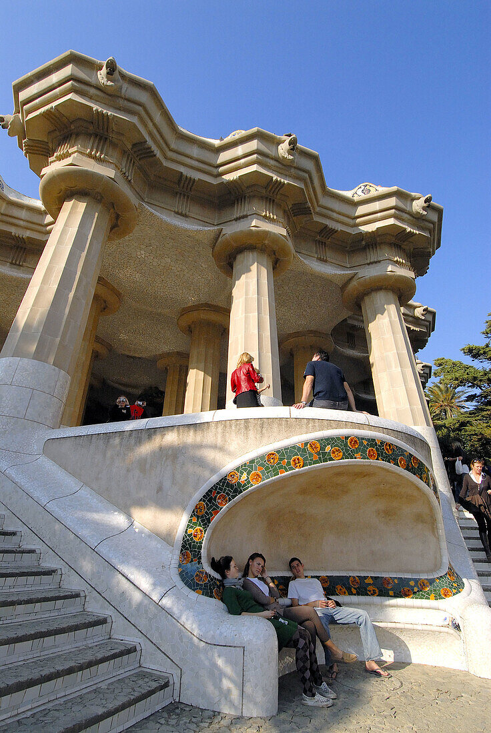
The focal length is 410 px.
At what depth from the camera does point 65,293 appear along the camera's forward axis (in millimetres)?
8219

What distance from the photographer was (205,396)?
44.2ft

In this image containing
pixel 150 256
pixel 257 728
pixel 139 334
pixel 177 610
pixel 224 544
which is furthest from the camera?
pixel 139 334

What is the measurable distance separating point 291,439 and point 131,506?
213 cm

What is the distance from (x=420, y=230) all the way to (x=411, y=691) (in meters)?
12.4

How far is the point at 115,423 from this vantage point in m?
5.76

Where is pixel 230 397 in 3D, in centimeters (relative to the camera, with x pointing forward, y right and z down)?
(851, -31, 65)

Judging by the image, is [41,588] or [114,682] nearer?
[114,682]

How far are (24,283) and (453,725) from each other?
1491 centimetres

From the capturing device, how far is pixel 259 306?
1010cm

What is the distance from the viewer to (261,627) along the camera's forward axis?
3568mm

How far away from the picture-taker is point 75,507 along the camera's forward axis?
4945mm

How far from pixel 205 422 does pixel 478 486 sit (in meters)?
5.67

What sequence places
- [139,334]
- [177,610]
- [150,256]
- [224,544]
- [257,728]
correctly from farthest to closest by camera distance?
[139,334] > [150,256] > [224,544] > [177,610] > [257,728]

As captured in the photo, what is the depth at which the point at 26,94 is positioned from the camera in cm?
998

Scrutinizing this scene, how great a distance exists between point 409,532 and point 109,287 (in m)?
11.9

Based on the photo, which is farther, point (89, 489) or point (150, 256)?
point (150, 256)

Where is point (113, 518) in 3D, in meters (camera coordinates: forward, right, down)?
(4.88, -1.58, 1.82)

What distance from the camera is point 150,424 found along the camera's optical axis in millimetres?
5375

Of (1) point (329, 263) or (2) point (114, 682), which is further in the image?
(1) point (329, 263)

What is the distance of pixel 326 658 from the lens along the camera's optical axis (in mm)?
4426

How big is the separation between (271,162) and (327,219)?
9.10 feet

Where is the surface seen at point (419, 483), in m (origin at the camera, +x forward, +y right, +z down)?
(5.48, 2.34, 1.57)
